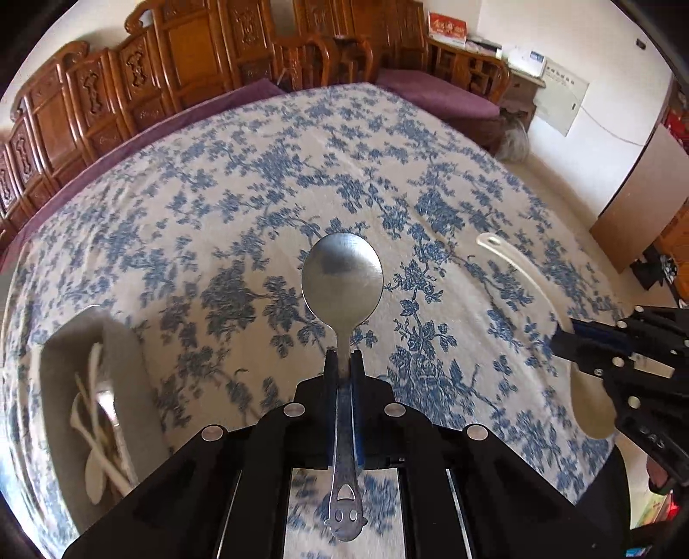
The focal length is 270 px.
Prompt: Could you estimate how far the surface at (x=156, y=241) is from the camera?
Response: I'd estimate 24.4 cm.

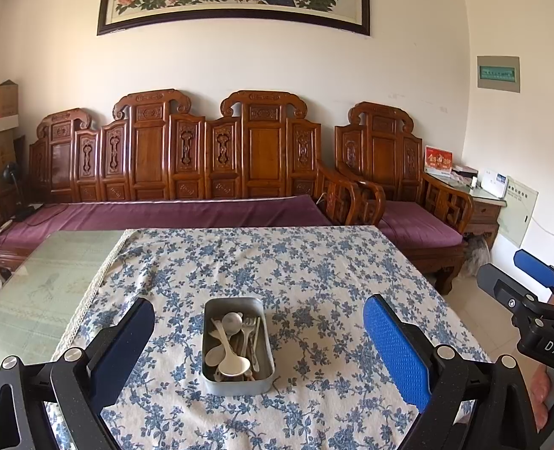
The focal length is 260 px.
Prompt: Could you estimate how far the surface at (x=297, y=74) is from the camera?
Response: I'd estimate 144.2 cm.

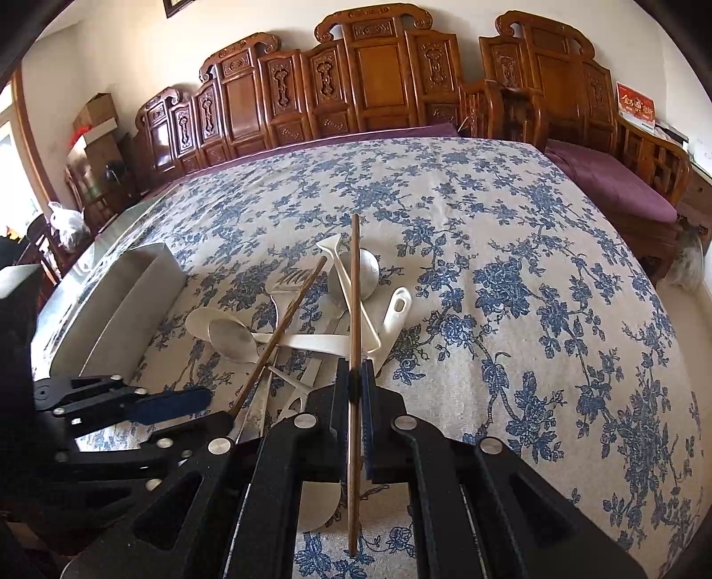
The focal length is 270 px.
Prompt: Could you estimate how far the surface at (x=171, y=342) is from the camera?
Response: I'd estimate 22.3 cm.

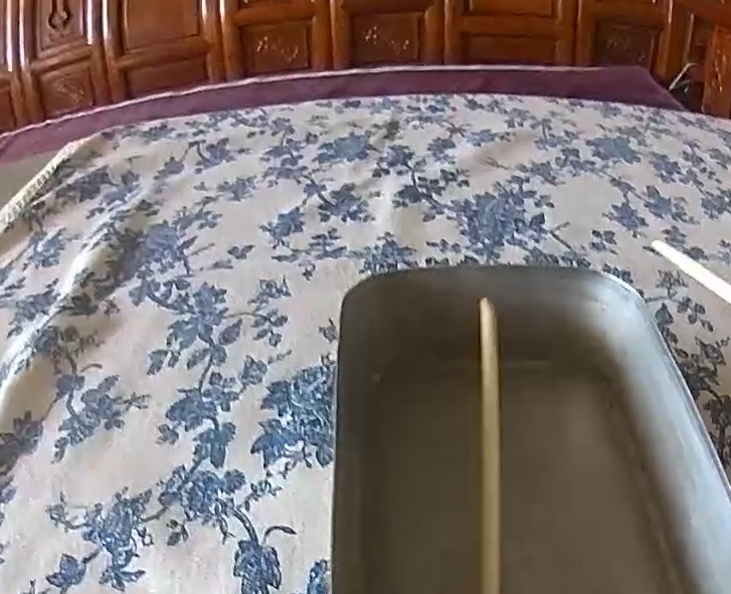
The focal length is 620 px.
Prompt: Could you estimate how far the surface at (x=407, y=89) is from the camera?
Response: I'd estimate 104.9 cm.

